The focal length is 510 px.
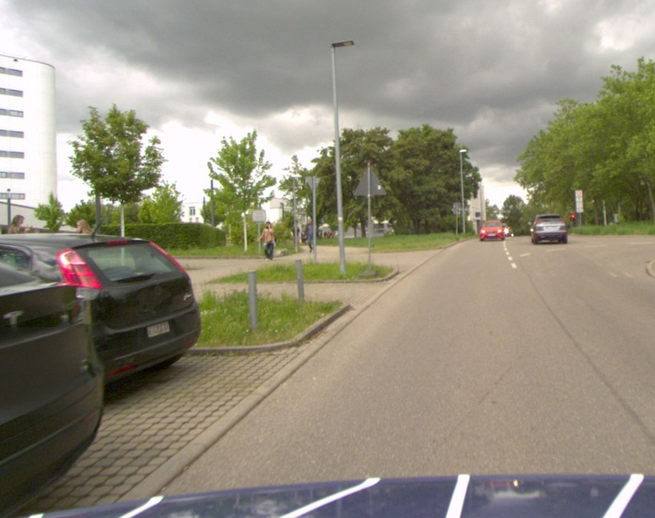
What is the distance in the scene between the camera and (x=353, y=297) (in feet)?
36.8

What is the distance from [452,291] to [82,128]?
12815 mm

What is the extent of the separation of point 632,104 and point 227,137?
30.5 meters

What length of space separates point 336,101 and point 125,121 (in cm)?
840

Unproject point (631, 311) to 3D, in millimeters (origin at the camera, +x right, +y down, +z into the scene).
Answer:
(5327, 977, 8076)

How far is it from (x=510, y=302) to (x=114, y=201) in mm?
13611

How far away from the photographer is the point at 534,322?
26.1 ft

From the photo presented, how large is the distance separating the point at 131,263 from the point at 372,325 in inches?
155

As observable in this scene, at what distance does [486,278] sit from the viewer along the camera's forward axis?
13.9 metres

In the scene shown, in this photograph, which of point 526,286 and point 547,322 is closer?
point 547,322

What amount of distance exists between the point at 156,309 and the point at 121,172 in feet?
44.9

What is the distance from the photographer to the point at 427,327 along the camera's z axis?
786 centimetres

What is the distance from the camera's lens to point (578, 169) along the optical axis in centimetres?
4745

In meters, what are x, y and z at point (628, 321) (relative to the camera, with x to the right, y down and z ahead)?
(4.79, 1.05, 7.34)

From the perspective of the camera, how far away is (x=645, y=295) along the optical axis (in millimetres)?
9484

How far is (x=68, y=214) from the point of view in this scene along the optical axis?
59773 millimetres

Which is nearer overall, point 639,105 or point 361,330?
point 361,330

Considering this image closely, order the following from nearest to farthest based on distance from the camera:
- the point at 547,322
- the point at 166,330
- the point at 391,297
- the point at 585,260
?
the point at 166,330 < the point at 547,322 < the point at 391,297 < the point at 585,260

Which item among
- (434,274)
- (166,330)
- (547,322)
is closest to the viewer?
(166,330)

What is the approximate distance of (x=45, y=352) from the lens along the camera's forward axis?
312 centimetres

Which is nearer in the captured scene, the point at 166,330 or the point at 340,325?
the point at 166,330

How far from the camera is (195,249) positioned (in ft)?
97.7

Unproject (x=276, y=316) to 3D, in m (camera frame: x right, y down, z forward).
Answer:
(-0.64, 0.84, 8.29)
